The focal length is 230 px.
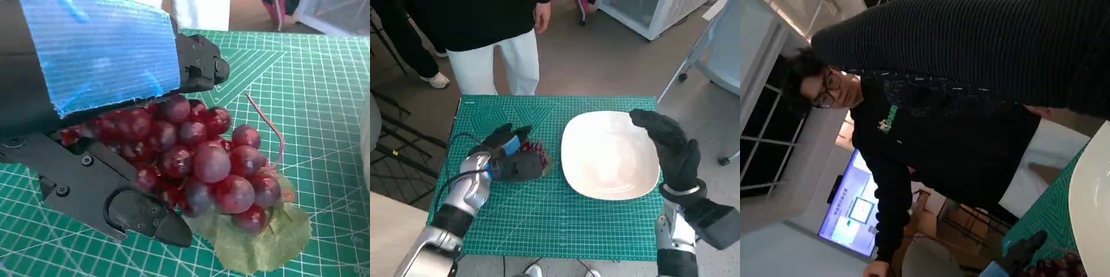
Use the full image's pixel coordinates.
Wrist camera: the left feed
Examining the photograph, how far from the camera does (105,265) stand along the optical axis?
129 millimetres

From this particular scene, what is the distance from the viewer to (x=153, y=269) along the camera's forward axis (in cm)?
12.5

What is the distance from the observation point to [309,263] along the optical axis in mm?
121

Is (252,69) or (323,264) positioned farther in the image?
(252,69)

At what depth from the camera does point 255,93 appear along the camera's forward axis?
0.211 metres

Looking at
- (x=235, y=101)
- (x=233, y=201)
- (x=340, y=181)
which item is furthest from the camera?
(x=235, y=101)

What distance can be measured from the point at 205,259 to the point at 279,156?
3.47 inches

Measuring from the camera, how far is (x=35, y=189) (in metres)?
0.164

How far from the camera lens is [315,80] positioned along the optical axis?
0.711 feet

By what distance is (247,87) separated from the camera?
21.7cm

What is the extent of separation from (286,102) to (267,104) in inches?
0.65

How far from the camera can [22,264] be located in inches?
5.21

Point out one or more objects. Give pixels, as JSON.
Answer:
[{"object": "green leaf", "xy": [259, 242]}]

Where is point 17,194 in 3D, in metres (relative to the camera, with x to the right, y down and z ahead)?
(-0.121, 0.040, 0.163)

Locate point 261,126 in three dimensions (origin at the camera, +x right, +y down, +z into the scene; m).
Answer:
(0.063, -0.011, 0.185)

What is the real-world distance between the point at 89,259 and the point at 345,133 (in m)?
0.201

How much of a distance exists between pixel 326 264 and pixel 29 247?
0.173 meters
